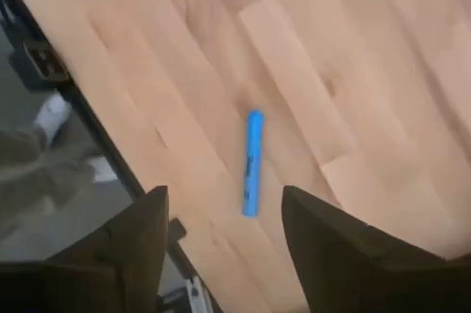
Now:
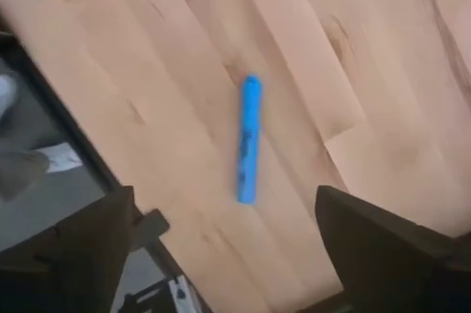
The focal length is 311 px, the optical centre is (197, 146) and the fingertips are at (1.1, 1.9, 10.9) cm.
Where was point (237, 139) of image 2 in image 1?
[243, 162]
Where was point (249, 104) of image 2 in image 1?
[253, 133]
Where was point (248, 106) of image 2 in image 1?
[252, 135]
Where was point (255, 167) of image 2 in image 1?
[258, 186]
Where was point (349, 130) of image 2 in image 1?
[343, 157]
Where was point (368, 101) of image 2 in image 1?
[360, 133]
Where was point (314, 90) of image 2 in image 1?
[310, 122]
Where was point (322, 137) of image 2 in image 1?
[319, 162]
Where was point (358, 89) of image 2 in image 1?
[350, 122]
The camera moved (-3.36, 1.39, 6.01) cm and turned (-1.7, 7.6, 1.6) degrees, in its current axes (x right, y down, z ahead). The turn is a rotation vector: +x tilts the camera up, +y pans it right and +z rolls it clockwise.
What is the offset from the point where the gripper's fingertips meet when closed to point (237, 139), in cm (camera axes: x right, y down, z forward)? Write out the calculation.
In image 1: (243, 162)
Lens distortion: small
Without the rotation = (243, 162) rotated by (1.7, -7.6, -1.6) degrees = (202, 152)
Parallax in x = 202 − 237 = -35 px
Pixels from centre = 202 − 197 = 5 px
Depth = (focal length × move right − pixels from centre × move ahead) ÷ parallax = (311 × (-3.36) − 5 × 6.01) ÷ (-35) = (-1044.96 − 30.05) ÷ (-35) = -1075.01 ÷ (-35) = 30.7 cm
Right of the camera = (x − centre x) × depth ÷ focal length = (237 − 197) × 30.7 ÷ 311 = 3.9 cm
Down from the camera = (y − centre y) × depth ÷ focal length = (139 − 146) × 30.7 ÷ 311 = -0.7 cm
From the fingertips = (right, down, depth) − fingertips = (3.9, -0.7, 30.7) − (1.1, 1.9, 10.9) = (2.8, -2.6, 19.8) cm
Between the fingers? no
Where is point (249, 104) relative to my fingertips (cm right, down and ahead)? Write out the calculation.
In image 1: (253, 133)
Lens distortion: small
Without the rotation = (253, 133) rotated by (1.7, -7.6, -1.6) degrees = (211, 123)
Parallax in x = 211 − 249 = -38 px
Pixels from centre = 211 − 197 = 14 px
Depth = (focal length × move right − pixels from centre × move ahead) ÷ parallax = (311 × (-3.36) − 14 × 6.01) ÷ (-38) = (-1044.96 − 84.14) ÷ (-38) = -1129.1 ÷ (-38) = 29.7 cm
Right of the camera = (x − centre x) × depth ÷ focal length = (249 − 197) × 29.7 ÷ 311 = 5.0 cm
Down from the camera = (y − centre y) × depth ÷ focal length = (104 − 146) × 29.7 ÷ 311 = -4.0 cm
From the fingertips = (right, down, depth) − fingertips = (5.0, -4.0, 29.7) − (1.1, 1.9, 10.9) = (3.9, -5.9, 18.8) cm
Between the fingers? no
